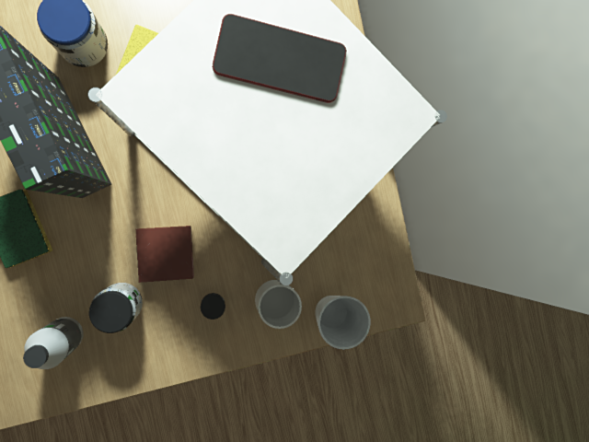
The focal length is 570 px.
Q: Compare the depth of the bottle @ <52, 343> and the cap @ <213, 306>. Which is farther?
A: The cap
Q: Compare the depth of the jar @ <73, 31> and pixel <488, 307>. Which is farther?
A: Pixel <488, 307>
Q: Compare the depth of pixel <325, 375> and pixel <112, 46>. Which is farther?
A: Pixel <325, 375>
Q: Compare the depth of pixel <75, 142> and pixel <439, 292>. Which is farther?
A: Pixel <439, 292>
Q: Compare the depth of pixel <277, 275> and the sponge @ <20, 229>. Which is farther?
A: The sponge @ <20, 229>
Q: How far back from the lens is pixel <372, 345>?
A: 66.4 in
Q: Estimate how far the sponge @ <20, 229> lies from pixel <277, 275> in the physical scene.
A: 17.9 in
Q: How far apart are the bottle @ <52, 343> and the cap @ <213, 306> in real space, point to point?
A: 9.9 in
